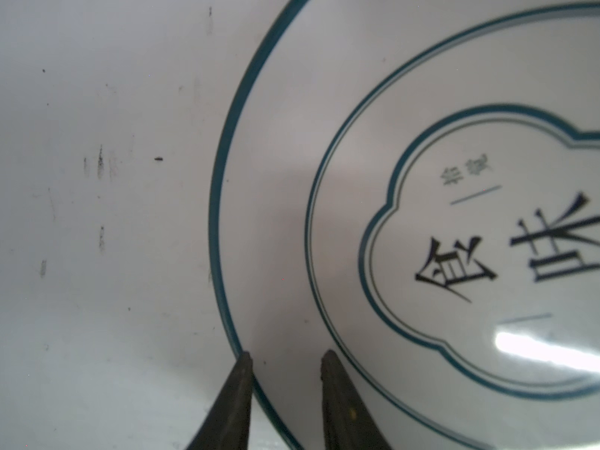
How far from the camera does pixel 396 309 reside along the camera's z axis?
3.74 inches

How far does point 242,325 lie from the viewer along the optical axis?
0.107 metres

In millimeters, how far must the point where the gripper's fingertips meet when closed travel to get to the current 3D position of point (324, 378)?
16

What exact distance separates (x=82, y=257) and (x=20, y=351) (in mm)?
58

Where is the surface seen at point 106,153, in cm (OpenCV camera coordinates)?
(-10.2, -3.5, 12.6)

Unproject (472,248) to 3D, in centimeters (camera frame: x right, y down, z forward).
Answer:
(5.8, 0.7, 9.0)

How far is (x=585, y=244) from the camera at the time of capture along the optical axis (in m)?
0.082

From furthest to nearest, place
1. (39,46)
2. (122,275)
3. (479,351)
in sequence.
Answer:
1. (39,46)
2. (122,275)
3. (479,351)

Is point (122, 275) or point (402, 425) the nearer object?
point (402, 425)

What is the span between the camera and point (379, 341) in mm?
96

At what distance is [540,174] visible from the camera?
8.5 centimetres

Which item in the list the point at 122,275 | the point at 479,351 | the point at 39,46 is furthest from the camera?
the point at 39,46

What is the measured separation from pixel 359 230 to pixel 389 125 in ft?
0.126

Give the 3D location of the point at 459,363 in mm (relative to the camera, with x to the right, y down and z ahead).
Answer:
(54, 44, 90)

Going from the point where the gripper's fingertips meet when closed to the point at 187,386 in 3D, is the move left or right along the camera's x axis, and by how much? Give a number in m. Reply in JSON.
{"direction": "left", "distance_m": 0.044}

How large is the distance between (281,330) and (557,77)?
0.123m

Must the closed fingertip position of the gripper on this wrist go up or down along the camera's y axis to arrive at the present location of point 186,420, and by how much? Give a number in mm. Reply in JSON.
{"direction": "down", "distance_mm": 31}

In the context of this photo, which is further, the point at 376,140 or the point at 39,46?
the point at 39,46

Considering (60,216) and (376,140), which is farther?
(60,216)

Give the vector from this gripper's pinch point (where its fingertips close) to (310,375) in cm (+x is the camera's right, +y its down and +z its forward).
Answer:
(1.0, 0.6, 0.6)

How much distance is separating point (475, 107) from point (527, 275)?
5.4 cm

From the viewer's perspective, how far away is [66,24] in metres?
0.138

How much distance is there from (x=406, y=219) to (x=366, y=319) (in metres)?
0.038

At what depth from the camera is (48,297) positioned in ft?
0.411

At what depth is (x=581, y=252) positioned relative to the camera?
8.3 centimetres

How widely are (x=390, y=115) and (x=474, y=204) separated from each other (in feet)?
0.136

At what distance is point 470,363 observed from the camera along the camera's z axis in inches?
3.53
